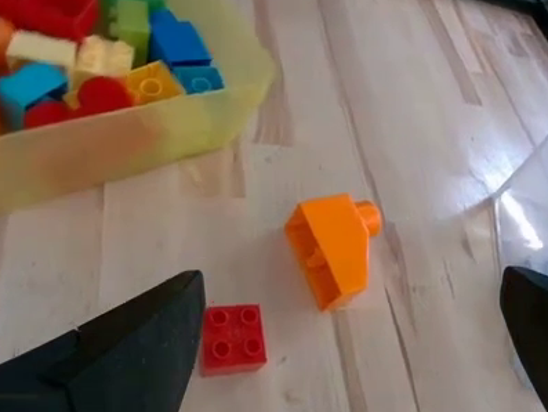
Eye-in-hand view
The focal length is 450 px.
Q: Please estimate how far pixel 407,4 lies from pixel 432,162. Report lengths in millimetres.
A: 236 mm
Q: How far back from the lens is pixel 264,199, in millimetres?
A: 309 mm
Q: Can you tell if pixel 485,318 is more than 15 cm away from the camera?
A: yes
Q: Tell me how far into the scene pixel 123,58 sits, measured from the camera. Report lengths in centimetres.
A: 30.7 cm
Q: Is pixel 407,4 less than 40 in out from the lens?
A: yes
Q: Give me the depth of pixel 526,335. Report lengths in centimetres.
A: 9.1 cm
